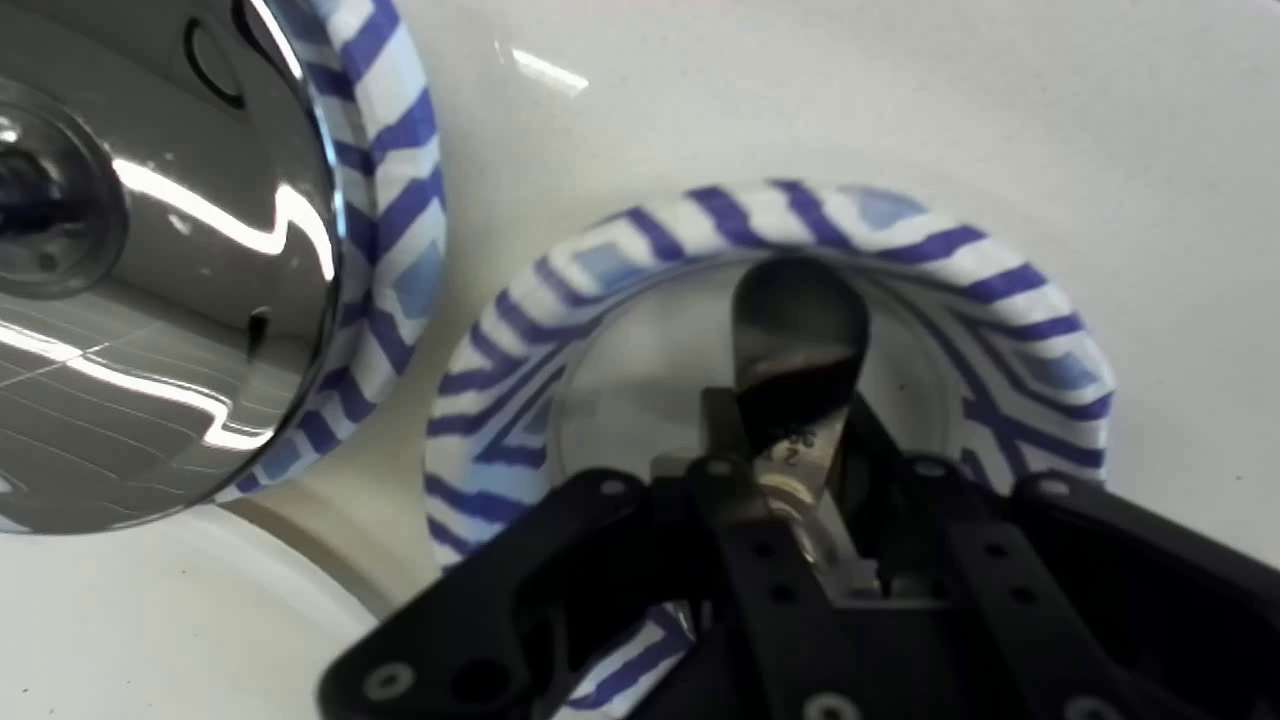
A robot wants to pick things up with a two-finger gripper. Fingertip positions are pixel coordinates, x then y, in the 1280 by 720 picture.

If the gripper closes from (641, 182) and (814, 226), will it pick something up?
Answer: No

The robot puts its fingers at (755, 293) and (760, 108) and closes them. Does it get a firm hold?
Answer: Yes

